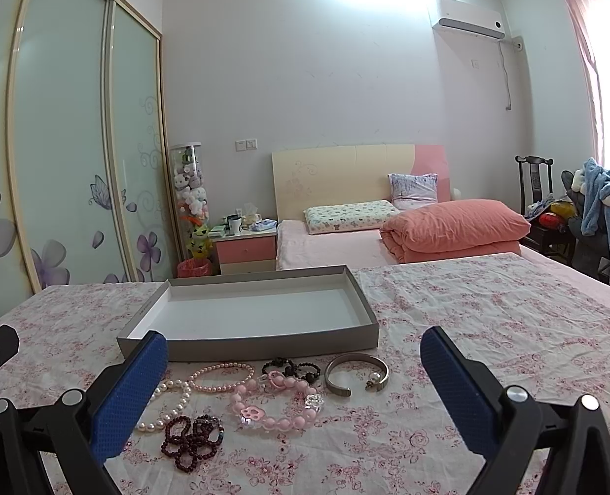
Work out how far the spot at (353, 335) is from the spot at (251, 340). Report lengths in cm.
11.5 cm.
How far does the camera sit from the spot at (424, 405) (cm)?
24.1 cm.
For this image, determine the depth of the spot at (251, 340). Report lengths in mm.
325 mm.
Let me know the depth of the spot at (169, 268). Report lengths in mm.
2240 mm.
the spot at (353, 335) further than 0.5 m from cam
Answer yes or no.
No.
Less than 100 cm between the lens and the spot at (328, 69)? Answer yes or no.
No.
